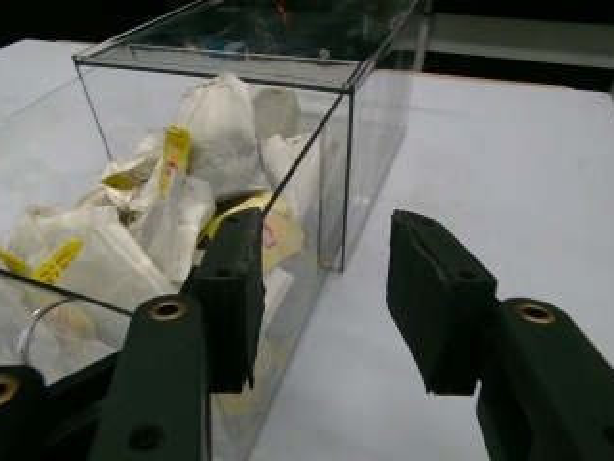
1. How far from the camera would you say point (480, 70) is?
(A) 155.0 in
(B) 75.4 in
B
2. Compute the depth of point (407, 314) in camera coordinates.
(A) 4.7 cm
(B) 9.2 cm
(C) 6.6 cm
B
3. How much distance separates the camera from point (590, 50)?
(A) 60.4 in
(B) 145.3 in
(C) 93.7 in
A
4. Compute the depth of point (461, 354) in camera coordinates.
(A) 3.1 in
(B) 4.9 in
A
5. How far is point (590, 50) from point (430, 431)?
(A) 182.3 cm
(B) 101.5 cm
A
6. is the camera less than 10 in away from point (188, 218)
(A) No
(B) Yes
B
